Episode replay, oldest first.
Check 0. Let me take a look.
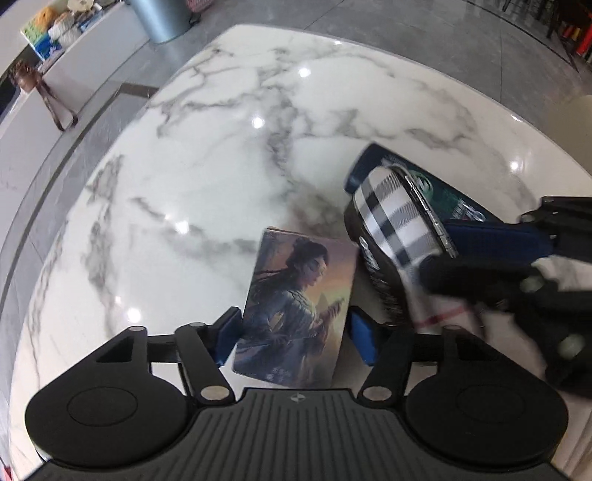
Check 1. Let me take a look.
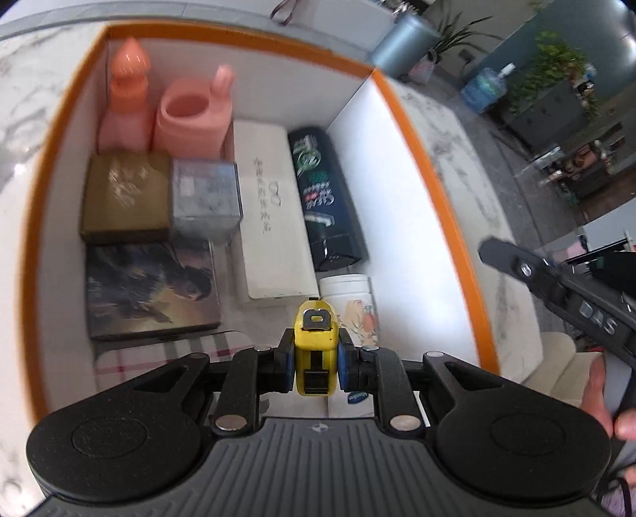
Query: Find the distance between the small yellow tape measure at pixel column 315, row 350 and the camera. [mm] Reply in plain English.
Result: The small yellow tape measure at pixel column 315, row 350 sits about 122 millimeters away.
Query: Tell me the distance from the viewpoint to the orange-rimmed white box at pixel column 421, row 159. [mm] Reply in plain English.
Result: The depth is 178 millimeters.
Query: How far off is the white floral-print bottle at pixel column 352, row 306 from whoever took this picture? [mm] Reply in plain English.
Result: Roughly 212 millimeters.
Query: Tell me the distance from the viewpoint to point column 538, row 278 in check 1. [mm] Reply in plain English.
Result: Maybe 108 millimeters.
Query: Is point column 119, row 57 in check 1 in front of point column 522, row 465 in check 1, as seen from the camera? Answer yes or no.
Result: no
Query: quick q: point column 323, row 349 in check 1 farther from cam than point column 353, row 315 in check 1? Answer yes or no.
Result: no
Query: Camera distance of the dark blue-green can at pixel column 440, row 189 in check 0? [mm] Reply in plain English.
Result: That's 130 millimeters.
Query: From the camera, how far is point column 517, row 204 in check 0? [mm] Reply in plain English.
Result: About 150 millimeters from the camera.
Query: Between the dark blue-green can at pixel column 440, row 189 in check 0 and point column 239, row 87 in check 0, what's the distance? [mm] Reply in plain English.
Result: Best guess: 184 millimeters.
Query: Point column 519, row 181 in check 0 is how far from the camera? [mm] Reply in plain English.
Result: Close to 155 millimeters.
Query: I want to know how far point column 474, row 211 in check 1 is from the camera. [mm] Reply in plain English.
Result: That's 422 millimeters.
